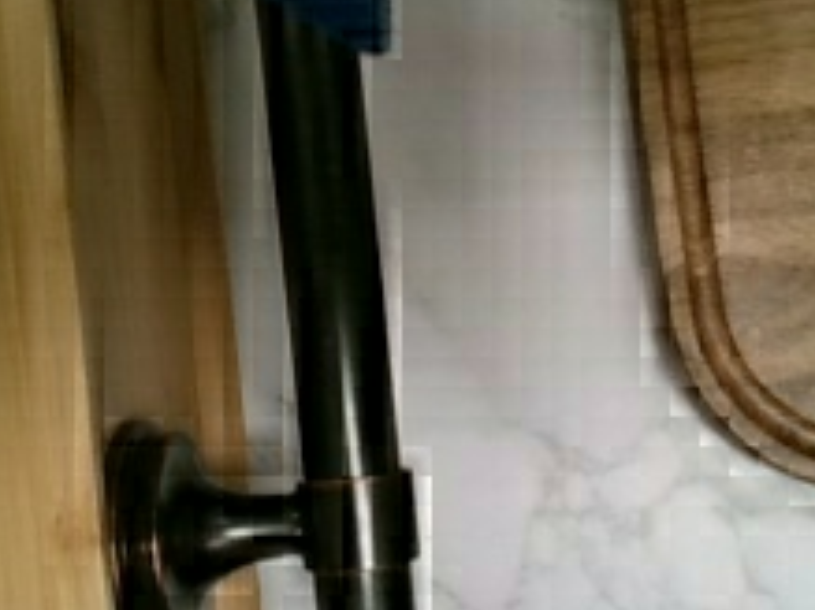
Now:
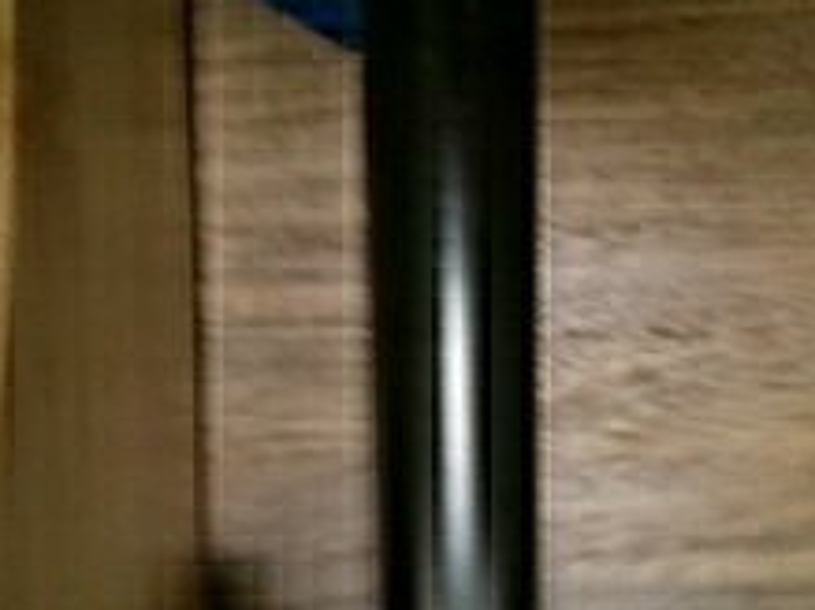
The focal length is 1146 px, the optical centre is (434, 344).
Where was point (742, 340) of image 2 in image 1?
out of view
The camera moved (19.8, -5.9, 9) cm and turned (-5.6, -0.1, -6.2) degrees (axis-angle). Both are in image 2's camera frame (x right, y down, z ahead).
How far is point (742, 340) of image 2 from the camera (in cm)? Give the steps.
In image 1: out of view, so can't triangulate
Depth by eye ≈ 20.3 cm
